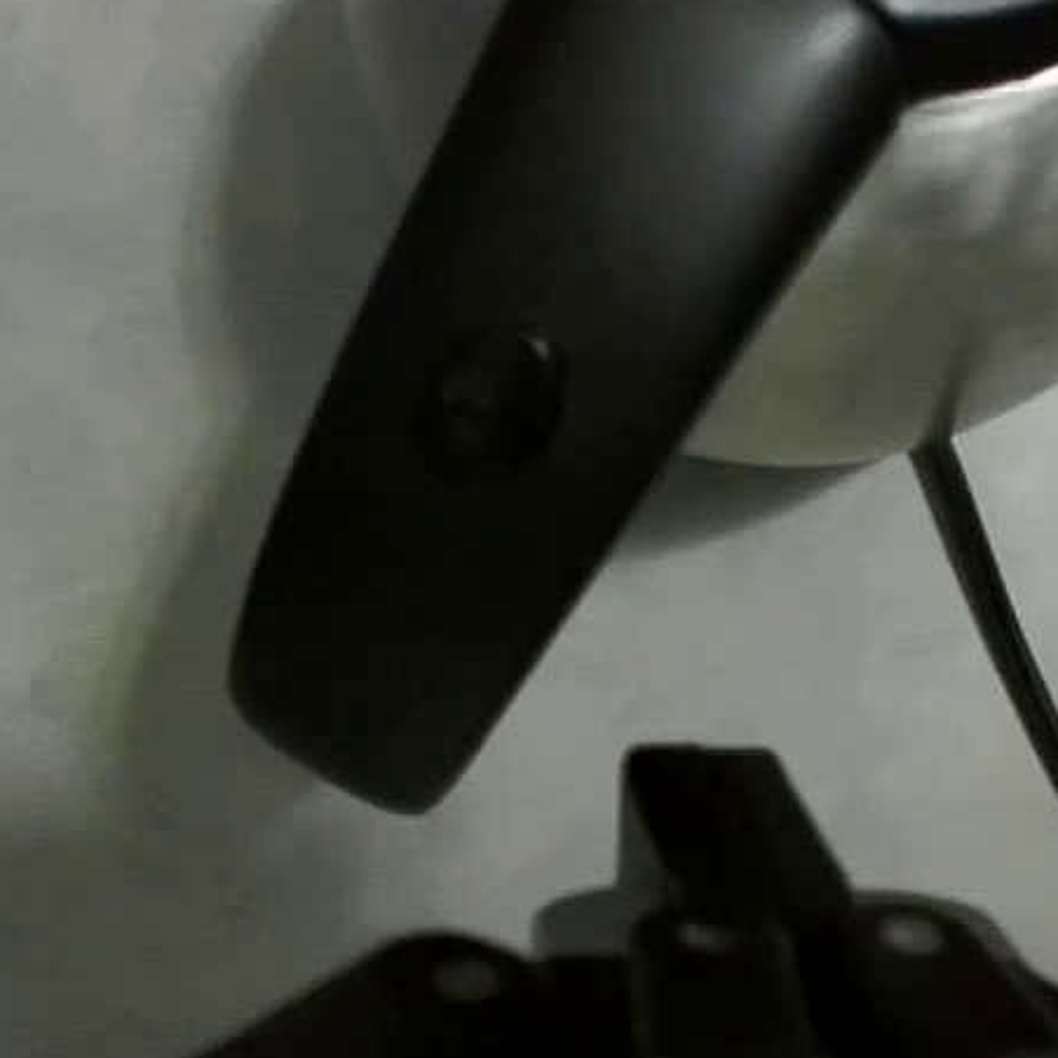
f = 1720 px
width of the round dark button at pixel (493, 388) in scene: 15 mm.
